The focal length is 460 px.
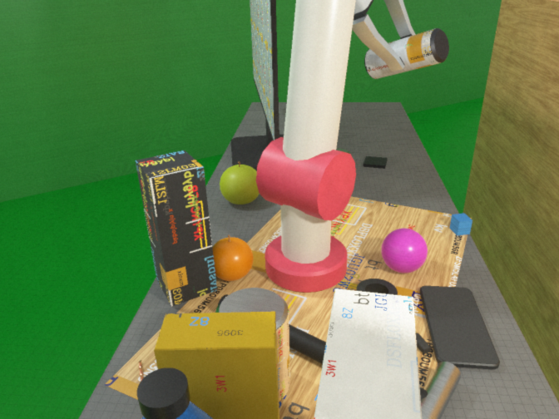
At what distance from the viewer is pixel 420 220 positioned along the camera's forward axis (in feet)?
2.749

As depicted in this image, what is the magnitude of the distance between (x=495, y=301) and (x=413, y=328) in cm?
39.4

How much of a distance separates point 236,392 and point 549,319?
97.7 centimetres

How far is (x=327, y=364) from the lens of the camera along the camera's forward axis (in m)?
0.279

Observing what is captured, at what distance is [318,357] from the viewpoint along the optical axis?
53.1 cm

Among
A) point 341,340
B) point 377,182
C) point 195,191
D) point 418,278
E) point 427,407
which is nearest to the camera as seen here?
point 341,340

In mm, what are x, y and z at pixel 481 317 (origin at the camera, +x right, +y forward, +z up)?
(259, 594, -139)

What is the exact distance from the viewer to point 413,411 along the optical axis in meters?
0.249

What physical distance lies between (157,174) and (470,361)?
42.7cm

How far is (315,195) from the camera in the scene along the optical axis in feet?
1.905

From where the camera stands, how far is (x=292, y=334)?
55.3cm

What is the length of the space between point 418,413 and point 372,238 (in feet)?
1.808

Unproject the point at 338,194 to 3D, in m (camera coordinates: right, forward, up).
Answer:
(0.080, 0.622, 0.020)

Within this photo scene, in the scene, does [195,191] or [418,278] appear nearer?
[195,191]

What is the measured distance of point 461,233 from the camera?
78.8 centimetres

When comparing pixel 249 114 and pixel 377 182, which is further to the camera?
pixel 249 114

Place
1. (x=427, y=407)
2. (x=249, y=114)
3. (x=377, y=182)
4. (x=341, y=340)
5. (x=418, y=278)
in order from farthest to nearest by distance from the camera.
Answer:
1. (x=249, y=114)
2. (x=377, y=182)
3. (x=418, y=278)
4. (x=427, y=407)
5. (x=341, y=340)

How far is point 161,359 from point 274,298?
0.557ft

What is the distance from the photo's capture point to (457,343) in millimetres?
556

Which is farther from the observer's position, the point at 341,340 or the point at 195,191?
the point at 195,191

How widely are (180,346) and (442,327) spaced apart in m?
0.378

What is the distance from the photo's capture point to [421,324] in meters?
0.598

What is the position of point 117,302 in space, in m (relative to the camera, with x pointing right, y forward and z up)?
(-0.687, 1.957, -0.393)
